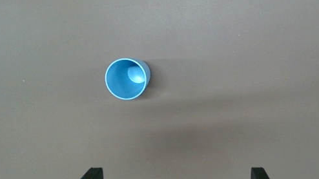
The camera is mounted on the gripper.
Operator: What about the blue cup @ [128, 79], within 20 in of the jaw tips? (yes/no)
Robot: yes
